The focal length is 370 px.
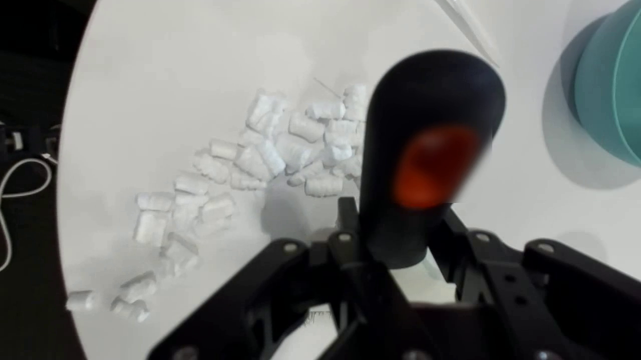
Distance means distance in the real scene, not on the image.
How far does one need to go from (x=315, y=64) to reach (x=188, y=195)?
0.15m

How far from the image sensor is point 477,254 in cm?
11.5

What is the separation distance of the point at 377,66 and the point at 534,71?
15.6 cm

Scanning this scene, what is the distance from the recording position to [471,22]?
328 millimetres

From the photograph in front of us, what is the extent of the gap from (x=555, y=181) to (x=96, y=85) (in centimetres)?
42.7

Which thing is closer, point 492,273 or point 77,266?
point 492,273

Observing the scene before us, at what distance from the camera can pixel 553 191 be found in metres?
0.38

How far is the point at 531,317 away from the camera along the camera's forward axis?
8.1cm

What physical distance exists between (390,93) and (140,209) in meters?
0.26

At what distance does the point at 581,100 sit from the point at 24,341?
55.28 inches

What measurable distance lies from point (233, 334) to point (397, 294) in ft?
0.13

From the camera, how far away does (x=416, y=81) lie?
0.311 ft

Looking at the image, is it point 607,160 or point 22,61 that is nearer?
point 607,160

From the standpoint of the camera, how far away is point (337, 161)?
320 millimetres

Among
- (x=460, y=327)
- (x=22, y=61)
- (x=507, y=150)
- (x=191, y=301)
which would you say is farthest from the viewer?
(x=22, y=61)

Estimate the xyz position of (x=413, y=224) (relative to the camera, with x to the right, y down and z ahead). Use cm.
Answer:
(3.2, 1.6, 13.2)

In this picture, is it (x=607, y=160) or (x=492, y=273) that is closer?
(x=492, y=273)

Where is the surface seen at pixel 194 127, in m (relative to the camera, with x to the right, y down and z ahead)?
(-0.104, -0.044, 0.297)

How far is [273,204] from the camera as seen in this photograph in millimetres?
322

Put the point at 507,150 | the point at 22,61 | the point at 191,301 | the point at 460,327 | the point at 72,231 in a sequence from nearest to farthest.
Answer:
the point at 460,327 → the point at 72,231 → the point at 191,301 → the point at 507,150 → the point at 22,61

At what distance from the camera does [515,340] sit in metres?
0.07

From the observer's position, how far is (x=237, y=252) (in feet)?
1.07

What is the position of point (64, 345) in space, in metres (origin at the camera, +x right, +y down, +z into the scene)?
(-0.755, 0.480, 1.074)
